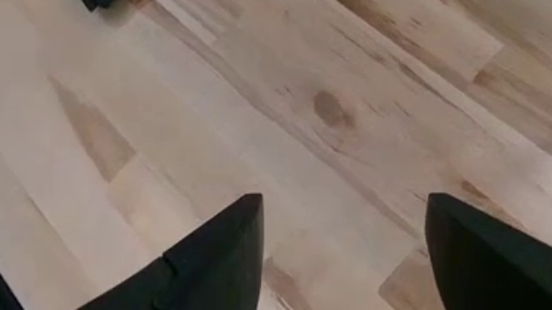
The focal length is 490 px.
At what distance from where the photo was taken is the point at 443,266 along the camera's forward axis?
94 millimetres

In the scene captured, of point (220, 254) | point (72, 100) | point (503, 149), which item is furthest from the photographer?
point (72, 100)

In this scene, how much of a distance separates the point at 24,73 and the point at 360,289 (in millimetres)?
324

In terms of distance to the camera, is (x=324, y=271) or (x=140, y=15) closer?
(x=324, y=271)

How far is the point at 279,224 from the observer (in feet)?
1.052

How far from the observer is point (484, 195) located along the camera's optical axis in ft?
0.947

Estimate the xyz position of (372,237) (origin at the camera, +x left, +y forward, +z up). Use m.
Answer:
(-0.060, 0.302, -0.051)

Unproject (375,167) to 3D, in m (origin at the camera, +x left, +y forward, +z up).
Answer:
(-0.065, 0.312, -0.008)

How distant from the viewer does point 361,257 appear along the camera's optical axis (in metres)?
0.301

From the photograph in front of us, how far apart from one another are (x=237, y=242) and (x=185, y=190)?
0.271 metres

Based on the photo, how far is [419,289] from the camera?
0.941 feet

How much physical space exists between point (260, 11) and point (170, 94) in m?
0.093

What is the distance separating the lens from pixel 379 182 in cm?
30.9

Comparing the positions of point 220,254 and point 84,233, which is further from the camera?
point 84,233

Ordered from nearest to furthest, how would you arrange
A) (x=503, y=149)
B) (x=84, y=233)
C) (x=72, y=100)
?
(x=503, y=149) → (x=84, y=233) → (x=72, y=100)

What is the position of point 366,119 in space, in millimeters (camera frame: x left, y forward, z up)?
(-61, 321, 24)

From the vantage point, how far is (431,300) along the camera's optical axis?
0.931 feet

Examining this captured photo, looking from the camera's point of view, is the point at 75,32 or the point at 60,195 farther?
the point at 75,32

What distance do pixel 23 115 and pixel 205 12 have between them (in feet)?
0.564

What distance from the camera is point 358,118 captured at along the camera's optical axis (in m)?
0.323

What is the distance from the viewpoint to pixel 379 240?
30.0 cm

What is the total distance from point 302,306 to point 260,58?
0.174 metres

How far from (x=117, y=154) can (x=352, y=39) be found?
19.4 centimetres
